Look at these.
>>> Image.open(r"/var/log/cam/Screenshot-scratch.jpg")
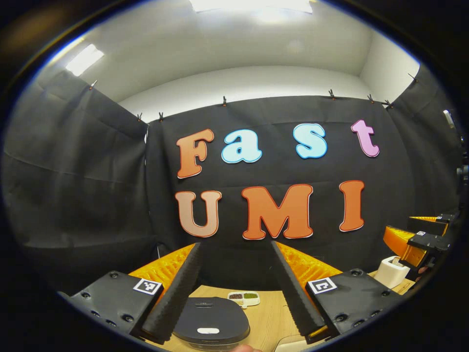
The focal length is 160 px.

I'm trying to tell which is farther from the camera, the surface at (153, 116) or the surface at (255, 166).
I think the surface at (153, 116).

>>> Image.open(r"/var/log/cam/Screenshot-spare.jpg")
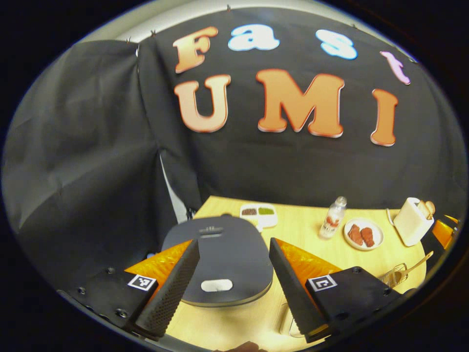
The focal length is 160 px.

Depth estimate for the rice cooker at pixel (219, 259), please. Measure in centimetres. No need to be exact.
Roughly 24 cm.

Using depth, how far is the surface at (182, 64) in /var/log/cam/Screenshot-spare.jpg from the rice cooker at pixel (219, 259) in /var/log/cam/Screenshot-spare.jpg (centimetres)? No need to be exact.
Around 95 cm.

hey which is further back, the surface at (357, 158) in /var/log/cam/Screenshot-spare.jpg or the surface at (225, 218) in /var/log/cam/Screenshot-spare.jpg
The surface at (357, 158) in /var/log/cam/Screenshot-spare.jpg.

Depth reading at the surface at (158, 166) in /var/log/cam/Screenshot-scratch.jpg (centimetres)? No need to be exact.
Close to 104 cm.

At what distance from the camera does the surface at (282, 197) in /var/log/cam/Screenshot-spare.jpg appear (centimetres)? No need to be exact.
74 cm, roughly.

